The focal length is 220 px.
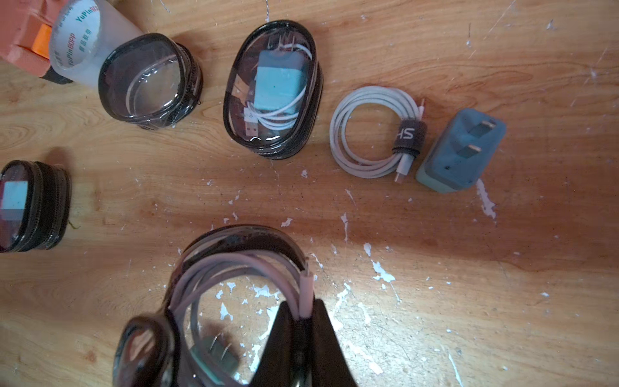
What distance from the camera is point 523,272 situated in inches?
5.86

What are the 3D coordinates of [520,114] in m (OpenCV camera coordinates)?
(0.160, -0.051, 0.159)

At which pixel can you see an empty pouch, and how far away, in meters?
[149,79], 0.265 meters

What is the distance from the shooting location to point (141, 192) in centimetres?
25.2

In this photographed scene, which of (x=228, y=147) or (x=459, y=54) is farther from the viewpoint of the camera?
(x=228, y=147)

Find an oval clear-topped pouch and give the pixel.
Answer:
[258,242]

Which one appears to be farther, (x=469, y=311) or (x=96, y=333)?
(x=96, y=333)

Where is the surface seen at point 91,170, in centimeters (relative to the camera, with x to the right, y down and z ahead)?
(-27.4, -2.2, 28.0)

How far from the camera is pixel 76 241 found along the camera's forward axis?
27.4 cm

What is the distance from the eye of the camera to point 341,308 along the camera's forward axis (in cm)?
17.9

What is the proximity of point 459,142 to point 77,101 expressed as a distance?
454mm

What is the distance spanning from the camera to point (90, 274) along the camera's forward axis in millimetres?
261

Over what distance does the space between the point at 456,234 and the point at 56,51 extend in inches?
17.88

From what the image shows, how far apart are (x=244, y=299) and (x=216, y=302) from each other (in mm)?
30

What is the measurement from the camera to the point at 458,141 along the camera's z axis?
0.128 metres

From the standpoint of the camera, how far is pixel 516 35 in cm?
16.5

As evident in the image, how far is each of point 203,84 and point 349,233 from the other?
0.218 metres

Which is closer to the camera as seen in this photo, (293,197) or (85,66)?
(293,197)

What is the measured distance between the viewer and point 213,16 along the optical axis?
25.1cm
